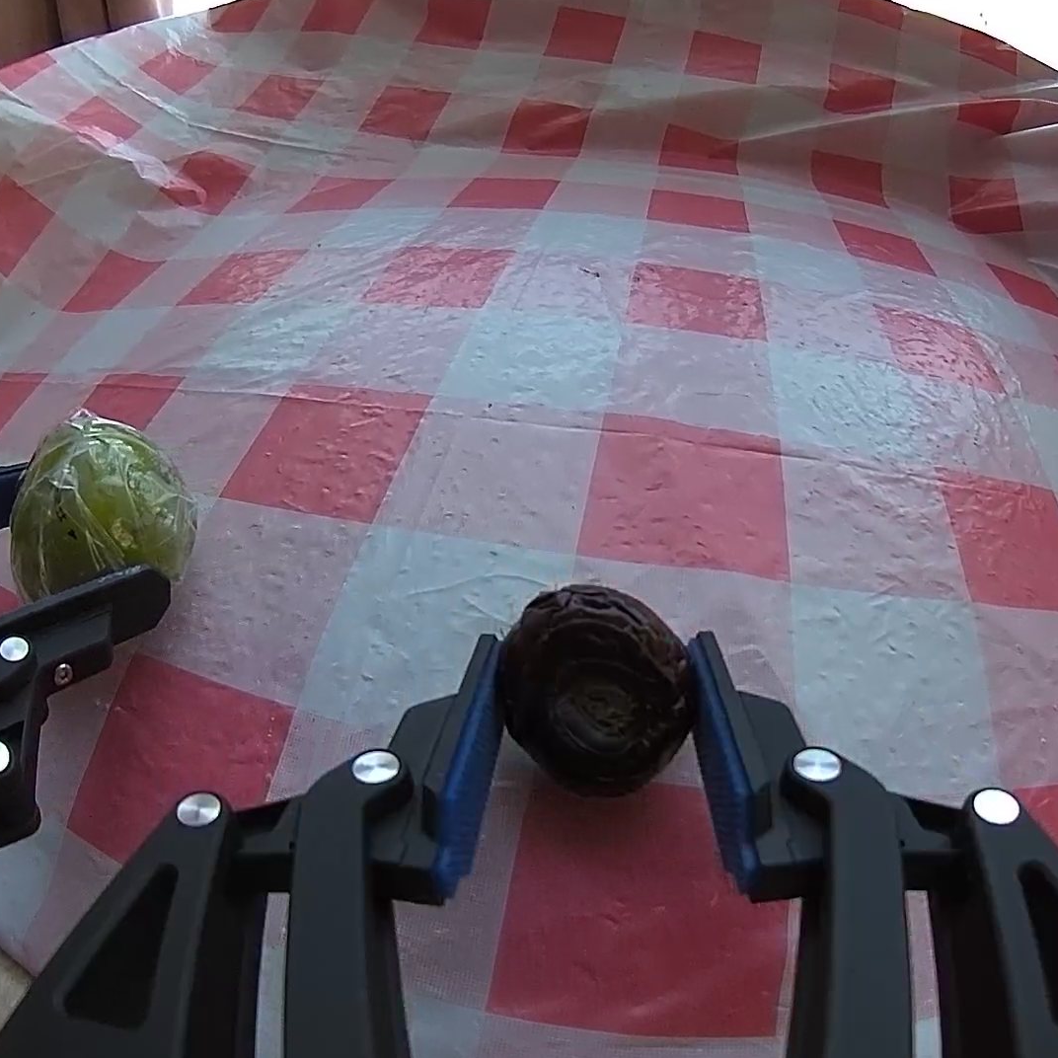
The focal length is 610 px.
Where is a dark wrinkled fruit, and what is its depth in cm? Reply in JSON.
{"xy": [593, 675], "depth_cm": 10.4}
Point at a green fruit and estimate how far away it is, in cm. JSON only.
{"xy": [100, 501], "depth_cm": 11.1}
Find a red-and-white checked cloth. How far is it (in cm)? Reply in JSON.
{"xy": [944, 377], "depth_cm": 22.3}
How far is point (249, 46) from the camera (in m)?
0.358
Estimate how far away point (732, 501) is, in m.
0.171
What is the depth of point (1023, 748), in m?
0.120
